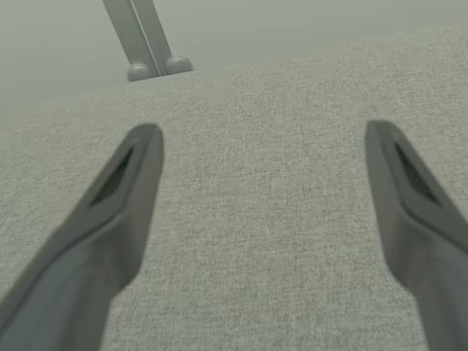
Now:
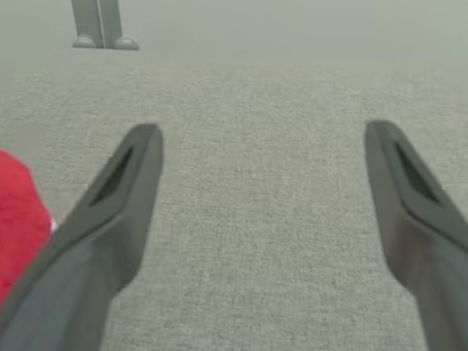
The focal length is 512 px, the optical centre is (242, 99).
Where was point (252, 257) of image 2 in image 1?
[337, 288]
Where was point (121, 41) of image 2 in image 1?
[172, 61]
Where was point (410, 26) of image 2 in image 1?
out of view
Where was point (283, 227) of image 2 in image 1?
[367, 247]
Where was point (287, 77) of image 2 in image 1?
[341, 69]
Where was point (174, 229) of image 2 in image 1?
[249, 269]
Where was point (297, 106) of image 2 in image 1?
[357, 100]
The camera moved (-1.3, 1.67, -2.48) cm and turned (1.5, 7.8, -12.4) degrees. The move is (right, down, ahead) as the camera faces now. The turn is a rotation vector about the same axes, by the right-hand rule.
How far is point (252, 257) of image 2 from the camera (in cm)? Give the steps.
In image 1: (337, 288)
Lens distortion: small
Corrected for the turn = (337, 288) rotated by (-1.5, -7.8, 12.4) degrees = (223, 310)
Shift in y = 310 - 257 = 53 px
Pixels from centre = 310 - 99 = 211 px
Depth = (focal length * move down - pixels from centre * move ahead) / shift = (512 * 1.67 - 211 * (-2.48)) / 53 = (855.04 - (-523.28)) / 53 = 1378.32 / 53 = 26.0 cm
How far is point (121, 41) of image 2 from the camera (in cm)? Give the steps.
In image 1: (172, 61)
Lens distortion: small
Corrected for the turn = (172, 61) rotated by (-1.5, -7.8, 12.4) degrees = (109, 51)
Shift in x = 109 - 121 = -12 px
Pixels from centre = 109 - 242 = -133 px
Depth = (focal length * move right - pixels from centre * move ahead) / shift = (512 * (-1.3) - (-133) * (-2.48)) / (-12) = (-665.6 - 329.84) / (-12) = -995.44 / (-12) = 83.0 cm
